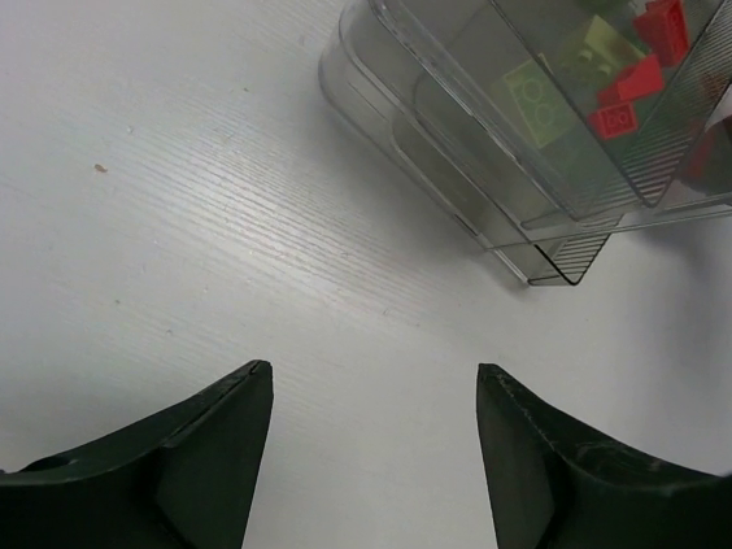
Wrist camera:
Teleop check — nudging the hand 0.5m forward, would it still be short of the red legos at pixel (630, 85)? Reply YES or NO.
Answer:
NO
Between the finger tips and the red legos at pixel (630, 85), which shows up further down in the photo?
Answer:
the finger tips
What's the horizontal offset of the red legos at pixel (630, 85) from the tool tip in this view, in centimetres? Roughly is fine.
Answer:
right by 14cm
